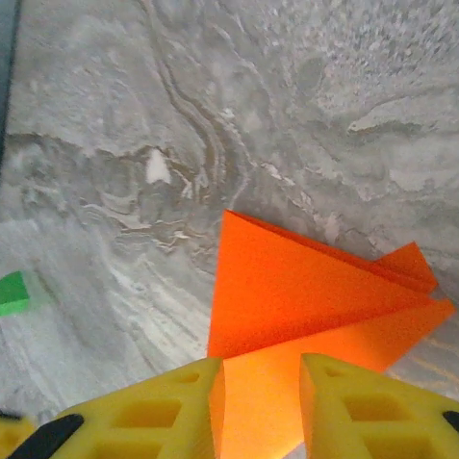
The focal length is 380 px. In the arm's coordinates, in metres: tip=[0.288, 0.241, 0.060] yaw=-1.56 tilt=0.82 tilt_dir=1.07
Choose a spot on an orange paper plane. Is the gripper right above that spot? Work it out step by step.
Orange paper plane: at (293, 295)
Where the gripper would land: (336, 336)
Gap right in the picture ≈ -0.018 m
Gap up in the picture ≈ 0.010 m
Picture right, in the arm's axes = (cos(yaw), sin(yaw)) = (cos(-1.56), sin(-1.56)) = (0.011, -1.000)
Picture up, in the arm's axes = (-sin(yaw), cos(yaw)) = (1.000, 0.011)
Move = gap right · picture right + gap up · picture up = -0.018 · (0.011, -1.000) + 0.010 · (1.000, 0.011) = (0.010, 0.018) m
New position = tip + move = (0.288, 0.241) + (0.010, 0.018) = (0.298, 0.259) m
Distance to move = √(0.010² + 0.018²) = 0.021 m
Lined up (within 0.02 m)? 0.021 ≥ 0.02, so no
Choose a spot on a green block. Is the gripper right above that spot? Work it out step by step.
Green block: at (8, 298)
Where the gripper would land: (336, 336)
Gap right in the picture ≈ -0.348 m
Gap up in the picture ≈ -0.042 m (measured in the arm's xy plane; from this camera angle, the point appears above the landing spot)
Picture right, in the arm's axes = (cos(yaw), sin(yaw)) = (cos(-1.56), sin(-1.56)) = (0.011, -1.000)
Picture up, in the arm's axes = (-sin(yaw), cos(yaw)) = (1.000, 0.011)
Move = gap right · picture right + gap up · picture up = -0.348 · (0.011, -1.000) + (-0.042) · (1.000, 0.011) = (-0.046, 0.348) m
New position = tip + move = (0.288, 0.241) + (-0.046, 0.348) = (0.242, 0.589) m
Distance to move = √((-0.046)² + 0.348²) = 0.351 m
Lined up (within 0.02 m)? 0.351 ≥ 0.02, so no
